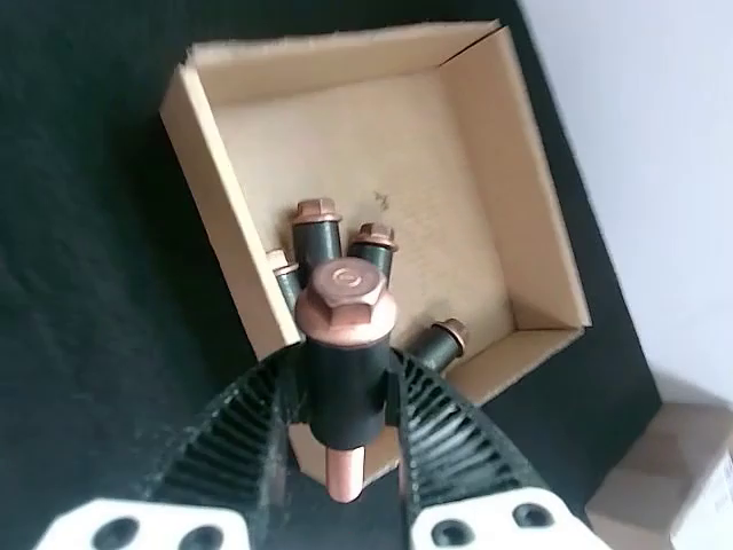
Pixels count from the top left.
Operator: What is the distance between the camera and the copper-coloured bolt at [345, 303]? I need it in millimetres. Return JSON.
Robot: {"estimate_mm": 104}
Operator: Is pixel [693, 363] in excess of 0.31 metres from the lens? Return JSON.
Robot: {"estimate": true}
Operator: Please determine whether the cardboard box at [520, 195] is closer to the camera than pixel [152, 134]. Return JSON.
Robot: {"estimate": false}
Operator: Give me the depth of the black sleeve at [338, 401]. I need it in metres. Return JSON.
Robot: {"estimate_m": 0.119}
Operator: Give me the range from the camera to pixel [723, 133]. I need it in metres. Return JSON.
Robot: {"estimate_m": 0.368}
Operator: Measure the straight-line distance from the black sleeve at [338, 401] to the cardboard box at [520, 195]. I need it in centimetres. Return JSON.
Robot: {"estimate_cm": 25.4}
